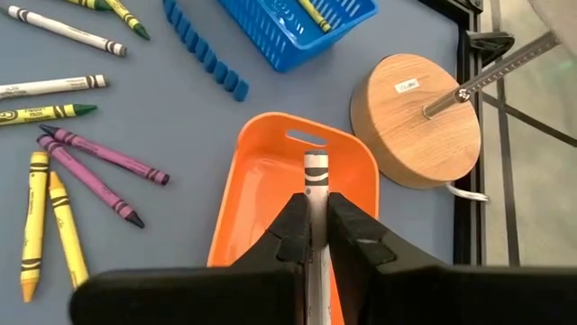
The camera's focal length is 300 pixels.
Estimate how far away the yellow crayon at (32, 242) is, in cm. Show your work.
True size: about 9.2 cm
Endpoints: (27, 302), (40, 152)
Apparent size = sqrt((40 - 27)^2 + (302 - 152)^2) = 151 px
Depth = focal length * true size / apparent size = 300 * 9.2 / 151 = 18.3 cm
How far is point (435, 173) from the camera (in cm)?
26.8
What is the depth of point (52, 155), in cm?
19.9
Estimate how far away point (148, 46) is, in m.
0.250
